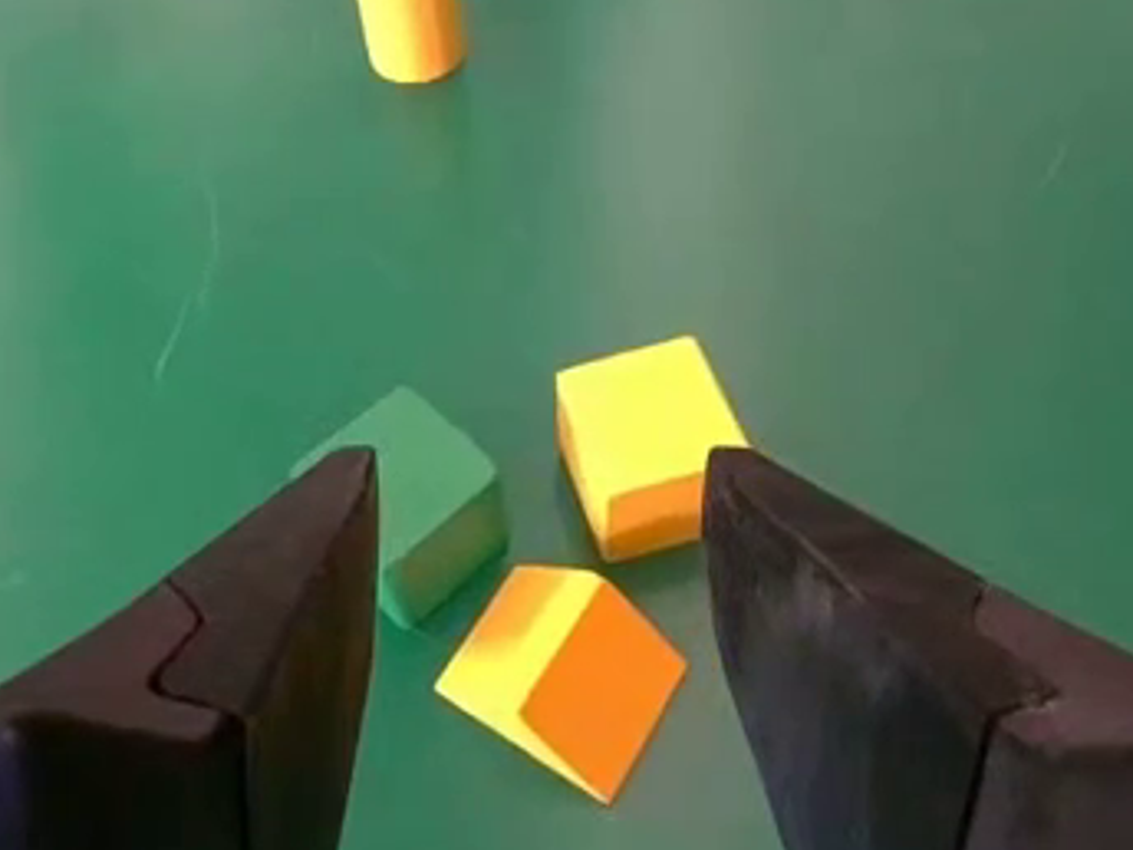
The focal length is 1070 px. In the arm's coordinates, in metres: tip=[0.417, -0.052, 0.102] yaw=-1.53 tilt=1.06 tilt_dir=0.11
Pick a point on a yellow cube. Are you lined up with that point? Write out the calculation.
Yellow cube: pixel (647, 439)
Going straight down, the gripper lands at: (585, 814)
Offset right in the image ≈ 0.017 m
Offset up in the image ≈ 0.056 m
Image right, in the arm's axes = (cos(yaw), sin(yaw)) = (cos(-1.53), sin(-1.53)) = (0.041, -0.999)
Image up, in the arm's axes = (-sin(yaw), cos(yaw)) = (0.999, 0.041)
Move = offset right × image right + offset up × image up = 0.017 × (0.041, -0.999) + 0.056 × (0.999, 0.041) = (0.057, -0.015) m
Target = tip + move = (0.417, -0.052) + (0.057, -0.015) = (0.474, -0.067) m
Length of the move = √(0.057² + (-0.015)²) = 0.059 m
Lined up (within 0.02 m)? 0.059 ≥ 0.02, so no
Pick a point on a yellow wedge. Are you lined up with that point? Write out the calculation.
Yellow wedge: pixel (564, 673)
Going straight down, the gripper lands at: (585, 814)
Offset right in the image ≈ -0.001 m
Offset up in the image ≈ 0.018 m
Image right, in the arm's axes = (cos(yaw), sin(yaw)) = (cos(-1.53), sin(-1.53)) = (0.041, -0.999)
Image up, in the arm's axes = (-sin(yaw), cos(yaw)) = (0.999, 0.041)
Move = offset right × image right + offset up × image up = -0.001 × (0.041, -0.999) + 0.018 × (0.999, 0.041) = (0.018, 0.002) m
Target = tip + move = (0.417, -0.052) + (0.018, 0.002) = (0.435, -0.050) m
Length of the move = √(0.018² + 0.002²) = 0.018 m
Lined up (within 0.02 m)? 0.018 < 0.02, so yes
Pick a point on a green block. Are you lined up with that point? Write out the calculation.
Green block: pixel (423, 499)
Going straight down, the gripper lands at: (585, 814)
Offset right in the image ≈ -0.025 m
Offset up in the image ≈ 0.047 m
Image right, in the arm's axes = (cos(yaw), sin(yaw)) = (cos(-1.53), sin(-1.53)) = (0.041, -0.999)
Image up, in the arm's axes = (-sin(yaw), cos(yaw)) = (0.999, 0.041)
Move = offset right × image right + offset up × image up = -0.025 × (0.041, -0.999) + 0.047 × (0.999, 0.041) = (0.046, 0.027) m
Target = tip + move = (0.417, -0.052) + (0.046, 0.027) = (0.463, -0.025) m
Length of the move = √(0.046² + 0.027²) = 0.053 m
Lined up (within 0.02 m)? 0.053 ≥ 0.02, so no
